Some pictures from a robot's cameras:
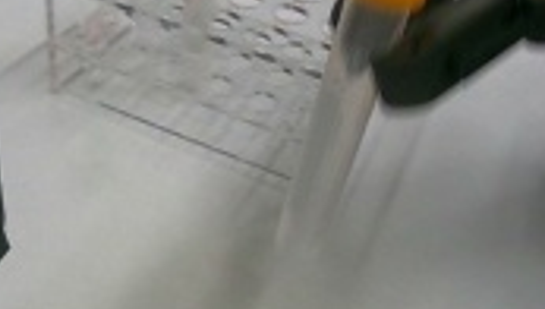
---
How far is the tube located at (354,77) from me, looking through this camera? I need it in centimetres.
About 18.5 centimeters

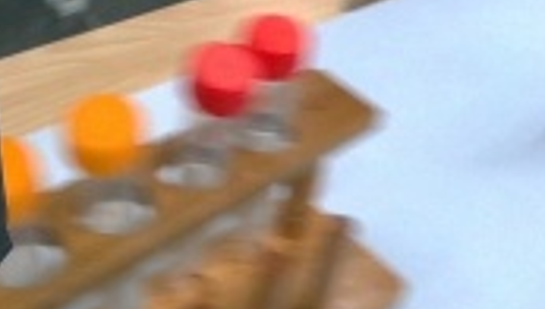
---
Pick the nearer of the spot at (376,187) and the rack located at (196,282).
The rack located at (196,282)

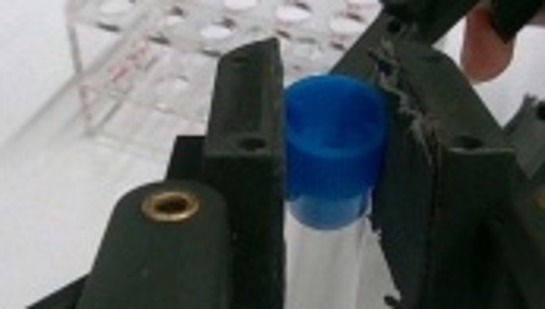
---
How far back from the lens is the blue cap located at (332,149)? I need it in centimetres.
About 9.6 centimeters

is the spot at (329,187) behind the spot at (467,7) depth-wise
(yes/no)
No

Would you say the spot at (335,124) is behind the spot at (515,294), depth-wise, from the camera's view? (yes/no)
Yes

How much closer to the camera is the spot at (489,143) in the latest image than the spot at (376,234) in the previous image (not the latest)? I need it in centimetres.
25.1 centimeters

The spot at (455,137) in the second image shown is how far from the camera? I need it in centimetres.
About 38.8 centimeters

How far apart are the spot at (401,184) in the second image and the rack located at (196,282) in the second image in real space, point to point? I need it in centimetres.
About 12.8 centimeters

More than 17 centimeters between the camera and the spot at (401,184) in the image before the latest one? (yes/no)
Yes

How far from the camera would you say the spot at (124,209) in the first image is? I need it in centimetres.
About 30.9 centimeters

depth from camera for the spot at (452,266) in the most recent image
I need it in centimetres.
About 8.0 centimeters

